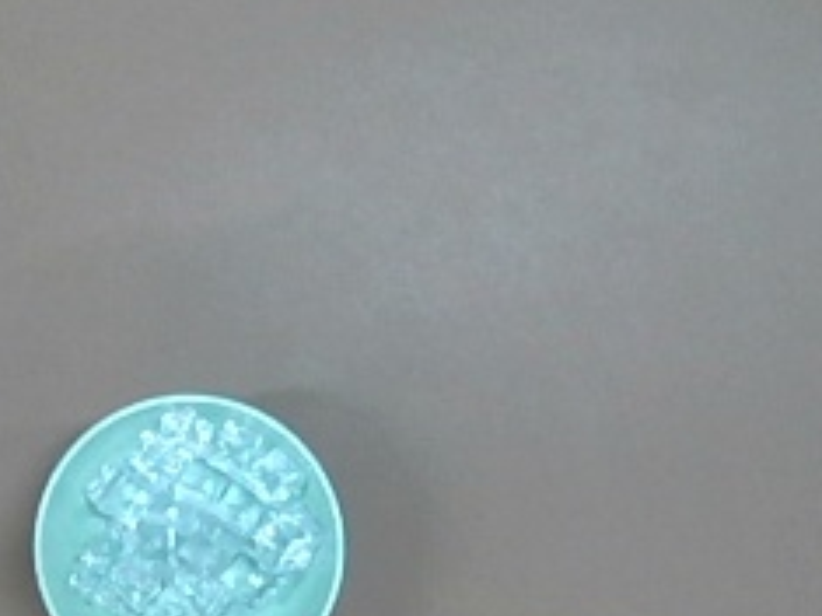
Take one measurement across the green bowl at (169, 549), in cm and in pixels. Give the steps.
Physical size ≈ 13.3 cm
Opposite edges: (36, 549), (341, 549)
Size in the image = 341 − 36 = 305 px
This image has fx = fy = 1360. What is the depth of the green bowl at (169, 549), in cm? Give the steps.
Distance = focal length × physical size ÷ size in the image = 1360 × 13.3 ÷ 305 = 59.3 cm
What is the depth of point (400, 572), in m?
0.642
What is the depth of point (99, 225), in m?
0.621
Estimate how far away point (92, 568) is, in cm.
60.8
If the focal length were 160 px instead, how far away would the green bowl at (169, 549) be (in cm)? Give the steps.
Distance = focal length × physical size ÷ size in the image = 160 × 13.3 ÷ 305 = 7.0 cm
